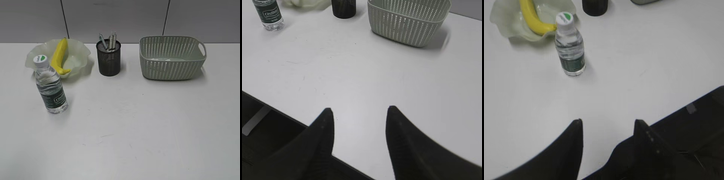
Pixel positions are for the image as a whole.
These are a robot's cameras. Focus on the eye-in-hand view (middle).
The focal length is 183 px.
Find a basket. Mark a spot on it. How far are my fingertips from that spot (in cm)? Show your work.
Where the fingertips would meet: pixel (361, 122), depth ≈ 12.1 cm
Basket: pixel (409, 19), depth ≈ 45.5 cm
Ahead = object depth - fingertip depth = 45.5 - 12.1 = 33.4 cm
Right of the fingertips ≈ 11.5 cm
Down from the fingertips ≈ -18.3 cm
Total distance = sqrt(ahead^2 + right^2 + down^2) = sqrt(33.4^2 + 11.5^2 + (-18.3)^2) = 39.8 cm
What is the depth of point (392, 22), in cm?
48.5
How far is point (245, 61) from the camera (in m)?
0.473
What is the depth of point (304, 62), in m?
0.474
